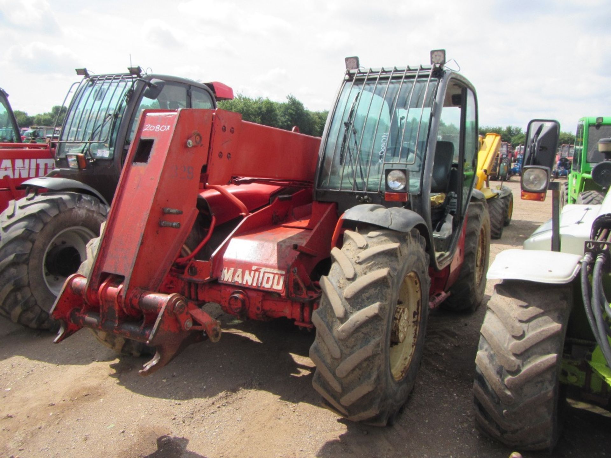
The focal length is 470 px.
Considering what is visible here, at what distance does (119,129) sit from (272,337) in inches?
119

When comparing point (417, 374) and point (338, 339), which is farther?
point (417, 374)

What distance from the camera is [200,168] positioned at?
3.26 metres

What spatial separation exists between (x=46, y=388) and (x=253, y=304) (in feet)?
5.86

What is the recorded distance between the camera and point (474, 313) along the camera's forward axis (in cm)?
536

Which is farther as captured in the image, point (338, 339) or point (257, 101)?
point (257, 101)

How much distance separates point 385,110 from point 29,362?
3775 mm

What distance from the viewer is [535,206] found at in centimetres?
1664

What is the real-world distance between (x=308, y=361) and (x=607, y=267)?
235 centimetres

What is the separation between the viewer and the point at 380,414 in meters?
2.92

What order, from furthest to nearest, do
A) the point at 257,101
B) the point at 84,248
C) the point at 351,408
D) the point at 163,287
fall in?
the point at 257,101, the point at 84,248, the point at 163,287, the point at 351,408

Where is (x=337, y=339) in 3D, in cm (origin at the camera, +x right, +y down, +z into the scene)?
(19, 65, 274)

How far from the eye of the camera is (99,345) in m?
4.39

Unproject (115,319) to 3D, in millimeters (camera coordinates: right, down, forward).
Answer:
(-1199, 571, 2953)

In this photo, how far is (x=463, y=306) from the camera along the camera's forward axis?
522 centimetres

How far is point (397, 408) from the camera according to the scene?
3.11 metres

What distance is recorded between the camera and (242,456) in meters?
2.83

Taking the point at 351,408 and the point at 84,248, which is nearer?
the point at 351,408

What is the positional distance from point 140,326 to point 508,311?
7.20 ft

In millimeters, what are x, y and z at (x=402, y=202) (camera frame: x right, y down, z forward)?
(739, -205, 3559)

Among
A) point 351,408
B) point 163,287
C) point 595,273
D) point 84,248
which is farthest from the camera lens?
point 84,248

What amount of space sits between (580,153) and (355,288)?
888 cm

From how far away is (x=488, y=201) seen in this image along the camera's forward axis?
10.2 meters
